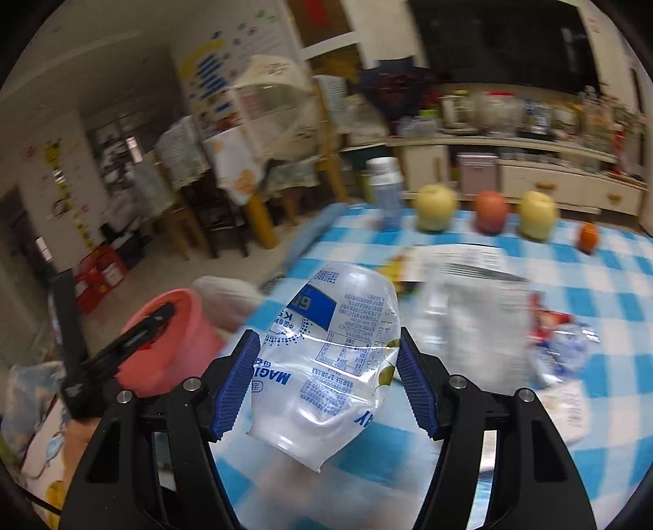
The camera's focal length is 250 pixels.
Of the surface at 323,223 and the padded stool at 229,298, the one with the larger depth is the surface at 323,223.
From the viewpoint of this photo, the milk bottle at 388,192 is 41.2 cm away.
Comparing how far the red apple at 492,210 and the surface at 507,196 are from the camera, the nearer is the red apple at 492,210.
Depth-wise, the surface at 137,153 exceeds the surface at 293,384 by 290.0 cm.
